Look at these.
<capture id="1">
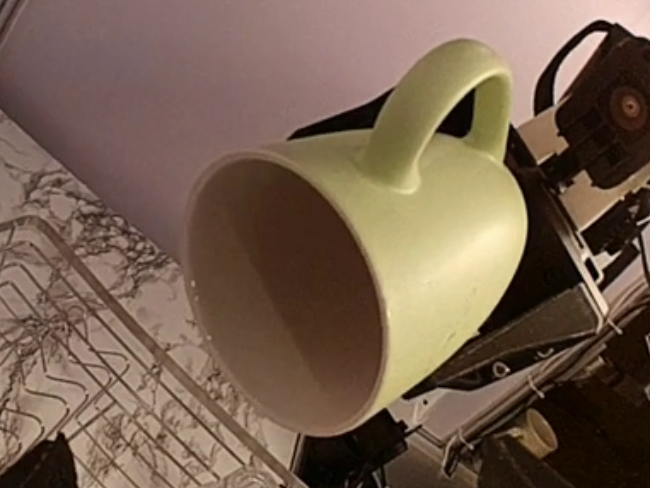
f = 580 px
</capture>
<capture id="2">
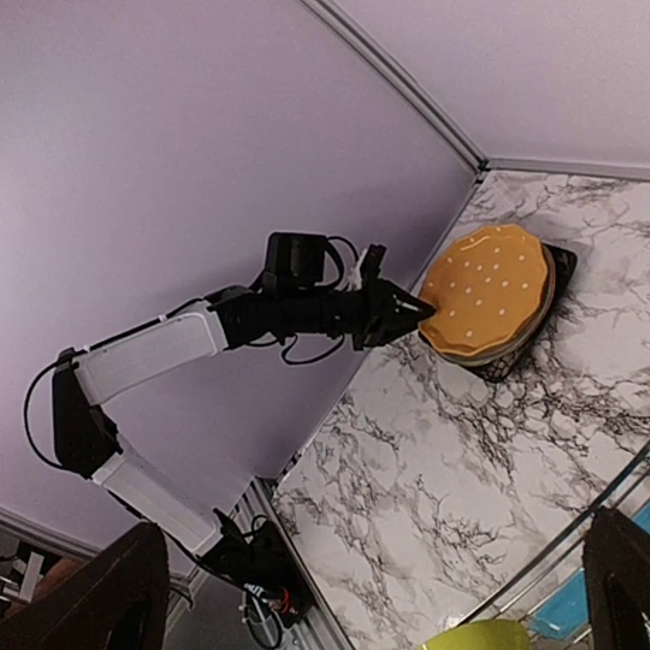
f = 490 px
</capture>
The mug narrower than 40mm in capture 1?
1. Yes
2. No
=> 2
